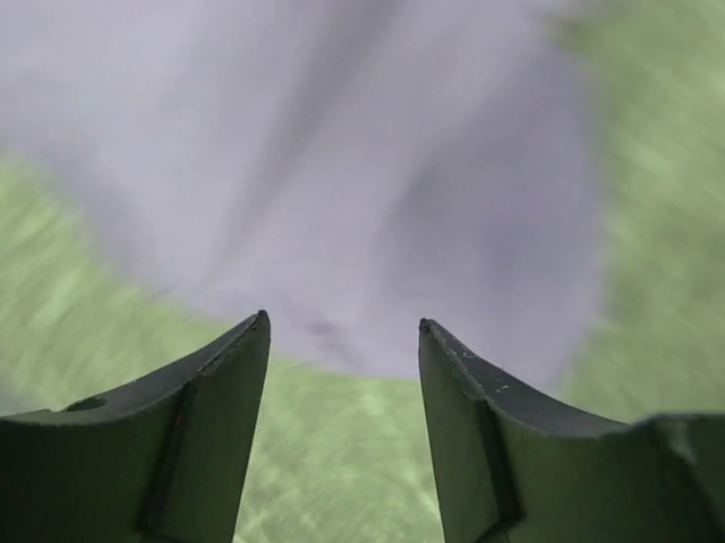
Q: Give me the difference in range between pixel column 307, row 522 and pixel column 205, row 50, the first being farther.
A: 0.098 metres
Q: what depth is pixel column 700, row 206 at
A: 0.228 metres
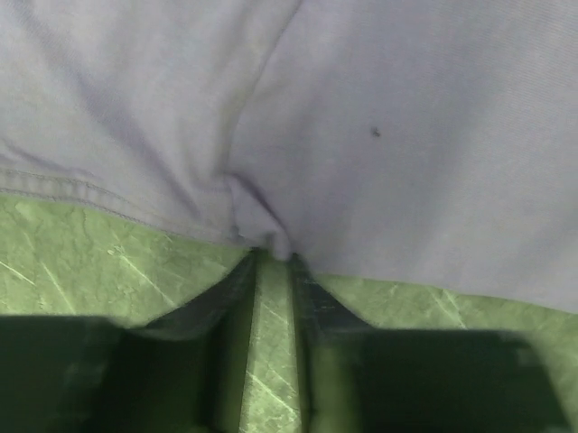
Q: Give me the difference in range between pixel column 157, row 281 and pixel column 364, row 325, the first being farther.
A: 0.084 metres
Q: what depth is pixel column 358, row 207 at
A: 0.141 metres
